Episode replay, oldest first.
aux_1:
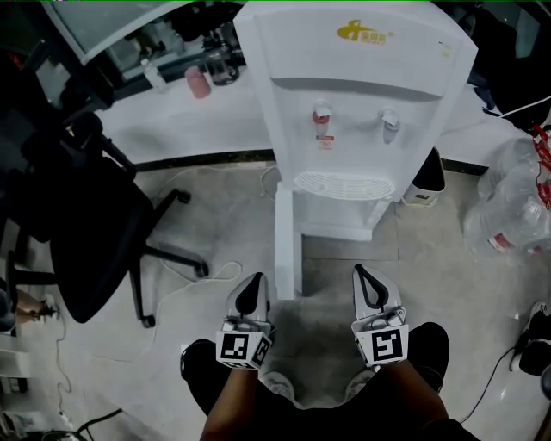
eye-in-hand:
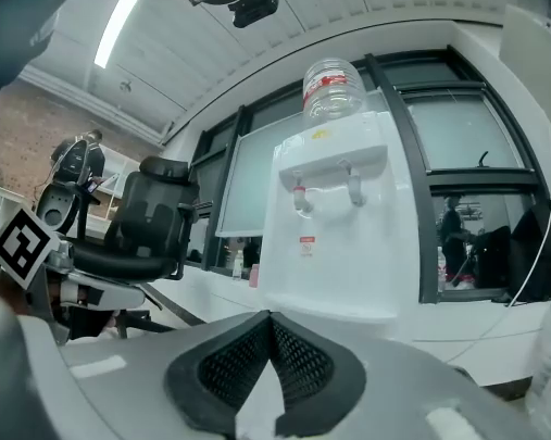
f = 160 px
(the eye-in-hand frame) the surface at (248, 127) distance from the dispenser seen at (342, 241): 2.08 m
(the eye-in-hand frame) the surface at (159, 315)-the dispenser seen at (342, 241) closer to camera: the dispenser seen at (342, 241)
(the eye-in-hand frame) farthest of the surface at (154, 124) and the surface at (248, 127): the surface at (154, 124)
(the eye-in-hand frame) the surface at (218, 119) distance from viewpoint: 2.18 m
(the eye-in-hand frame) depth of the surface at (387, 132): 0.26 m
